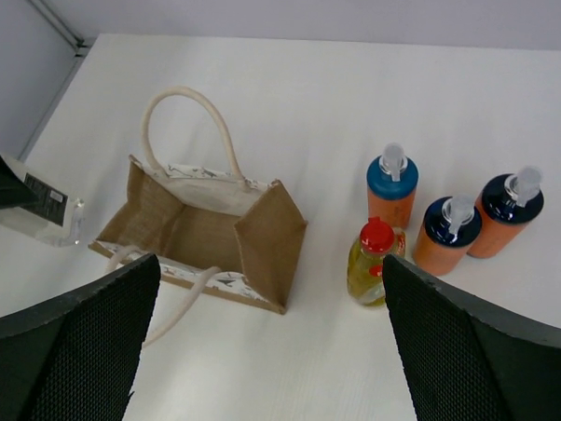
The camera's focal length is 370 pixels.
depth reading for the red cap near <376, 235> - 12.3 inches.
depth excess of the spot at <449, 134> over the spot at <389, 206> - 5.3 inches.
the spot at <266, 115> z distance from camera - 25.6 inches.
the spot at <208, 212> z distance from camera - 23.2 inches.
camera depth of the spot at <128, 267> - 4.8 inches.
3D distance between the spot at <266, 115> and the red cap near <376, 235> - 15.9 inches.
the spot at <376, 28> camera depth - 24.4 inches.
